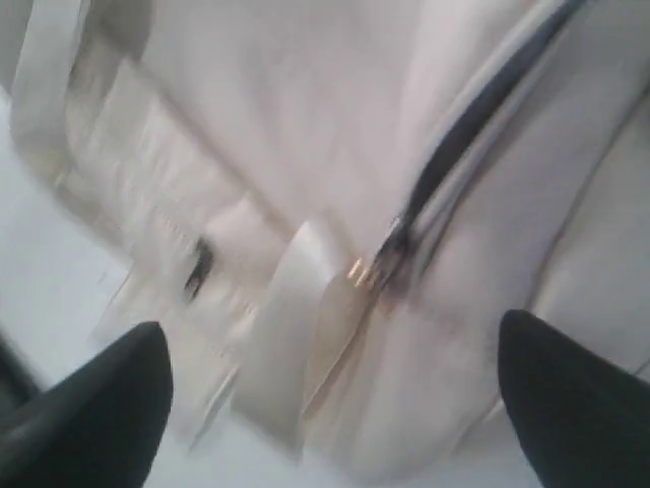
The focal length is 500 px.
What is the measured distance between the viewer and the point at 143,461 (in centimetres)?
10.5

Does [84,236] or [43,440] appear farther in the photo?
[84,236]

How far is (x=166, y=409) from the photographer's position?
0.117m

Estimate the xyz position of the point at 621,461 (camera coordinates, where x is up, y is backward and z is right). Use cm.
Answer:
(-3.5, -7.4, 4.3)

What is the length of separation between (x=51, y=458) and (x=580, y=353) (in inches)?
3.55

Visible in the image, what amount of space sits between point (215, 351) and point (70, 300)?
14.3 cm

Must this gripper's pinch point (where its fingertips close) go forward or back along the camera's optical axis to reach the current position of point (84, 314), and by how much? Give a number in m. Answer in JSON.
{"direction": "forward", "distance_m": 0.254}

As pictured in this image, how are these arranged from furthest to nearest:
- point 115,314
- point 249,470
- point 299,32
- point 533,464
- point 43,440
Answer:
point 115,314 → point 249,470 → point 299,32 → point 533,464 → point 43,440

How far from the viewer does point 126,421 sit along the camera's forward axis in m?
0.097

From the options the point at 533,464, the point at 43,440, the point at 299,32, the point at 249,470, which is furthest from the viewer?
the point at 249,470

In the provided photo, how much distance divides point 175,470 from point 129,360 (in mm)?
274

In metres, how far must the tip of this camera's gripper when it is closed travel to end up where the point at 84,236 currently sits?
0.325

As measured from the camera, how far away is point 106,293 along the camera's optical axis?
37.4cm

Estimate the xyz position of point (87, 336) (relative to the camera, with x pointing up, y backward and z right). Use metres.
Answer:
(-0.083, -0.369, -0.173)

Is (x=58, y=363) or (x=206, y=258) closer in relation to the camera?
(x=206, y=258)

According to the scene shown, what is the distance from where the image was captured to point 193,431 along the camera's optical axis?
333mm

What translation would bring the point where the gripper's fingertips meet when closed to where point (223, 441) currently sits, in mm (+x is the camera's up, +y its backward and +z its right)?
(-109, -208, -67)

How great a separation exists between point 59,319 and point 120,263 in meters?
0.062

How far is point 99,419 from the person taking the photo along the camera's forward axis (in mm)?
88

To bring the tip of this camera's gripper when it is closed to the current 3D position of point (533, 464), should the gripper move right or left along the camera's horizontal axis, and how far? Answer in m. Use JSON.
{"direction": "right", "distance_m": 0.042}

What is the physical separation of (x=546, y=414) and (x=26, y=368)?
1.280 ft

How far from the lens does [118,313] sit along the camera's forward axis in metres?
0.364

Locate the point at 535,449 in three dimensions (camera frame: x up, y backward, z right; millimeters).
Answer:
(-46, -103, 43)

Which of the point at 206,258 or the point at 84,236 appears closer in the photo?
the point at 206,258

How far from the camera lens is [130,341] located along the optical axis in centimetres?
10.5

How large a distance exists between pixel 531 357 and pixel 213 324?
0.741ft

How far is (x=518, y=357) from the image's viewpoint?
108 millimetres
